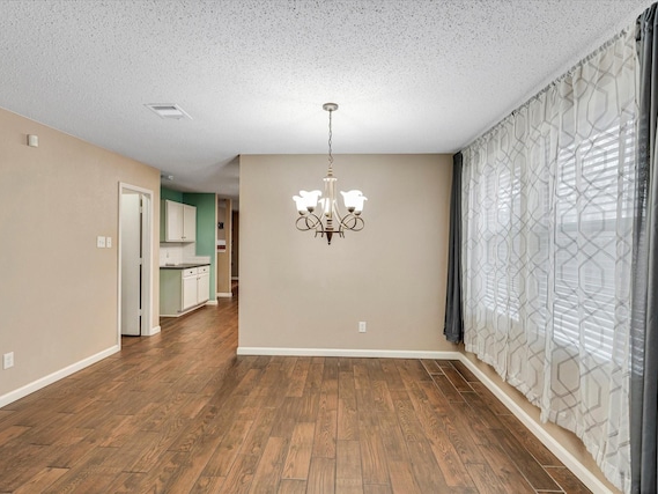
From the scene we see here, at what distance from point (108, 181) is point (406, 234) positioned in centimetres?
363

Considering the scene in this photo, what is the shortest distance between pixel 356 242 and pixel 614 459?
9.81ft

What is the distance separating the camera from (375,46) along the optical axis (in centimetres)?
196

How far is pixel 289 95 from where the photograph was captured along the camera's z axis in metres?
2.58

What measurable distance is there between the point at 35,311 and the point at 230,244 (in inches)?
211

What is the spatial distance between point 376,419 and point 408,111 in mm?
2480

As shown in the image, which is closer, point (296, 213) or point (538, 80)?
point (538, 80)

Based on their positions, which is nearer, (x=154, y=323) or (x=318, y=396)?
(x=318, y=396)

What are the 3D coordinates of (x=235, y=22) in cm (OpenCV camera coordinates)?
(-46, -110, 175)

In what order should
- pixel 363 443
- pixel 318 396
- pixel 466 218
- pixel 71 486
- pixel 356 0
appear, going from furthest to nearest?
pixel 466 218
pixel 318 396
pixel 363 443
pixel 71 486
pixel 356 0

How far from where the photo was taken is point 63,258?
11.7 feet

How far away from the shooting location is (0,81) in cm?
240

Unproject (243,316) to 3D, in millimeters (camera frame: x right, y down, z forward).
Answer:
(-1054, 853, 4370)

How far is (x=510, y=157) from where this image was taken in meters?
2.94

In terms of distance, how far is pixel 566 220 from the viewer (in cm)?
221

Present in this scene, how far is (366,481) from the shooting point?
2072mm

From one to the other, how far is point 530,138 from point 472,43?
105cm

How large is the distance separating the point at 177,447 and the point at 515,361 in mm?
2584

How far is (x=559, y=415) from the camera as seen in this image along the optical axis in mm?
2247

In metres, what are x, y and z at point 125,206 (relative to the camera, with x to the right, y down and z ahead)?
(-3.03, -0.60, 5.27)

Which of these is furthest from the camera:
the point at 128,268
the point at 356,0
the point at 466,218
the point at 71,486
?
the point at 128,268

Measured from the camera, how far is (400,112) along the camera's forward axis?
9.62 ft

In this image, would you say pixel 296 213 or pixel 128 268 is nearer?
pixel 296 213
